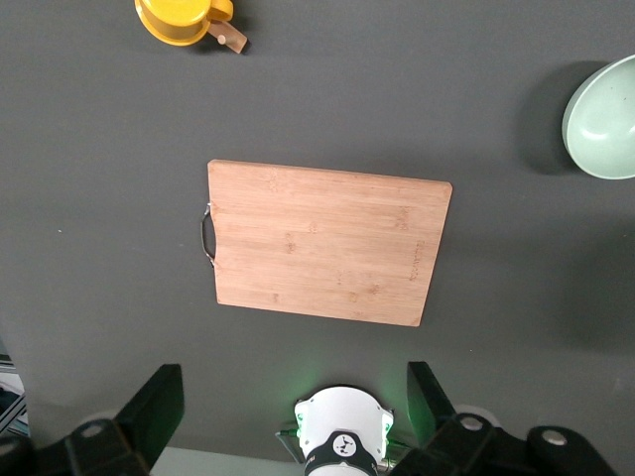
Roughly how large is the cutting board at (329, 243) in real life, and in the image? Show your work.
Real size ≈ 32.4 cm
Opposite edges: (215, 232), (435, 254)
Size in the image = √((435 - 215)² + (254 - 232)²) = 221 px
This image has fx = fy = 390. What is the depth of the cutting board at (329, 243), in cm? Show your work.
Depth = focal length · real size / size in the image = 390 · 32.4 / 221 = 57.2 cm
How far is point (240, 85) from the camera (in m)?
0.485
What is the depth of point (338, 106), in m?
0.486
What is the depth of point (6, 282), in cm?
66.6
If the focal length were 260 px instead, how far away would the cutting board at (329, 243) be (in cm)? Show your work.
Depth = focal length · real size / size in the image = 260 · 32.4 / 221 = 38.1 cm
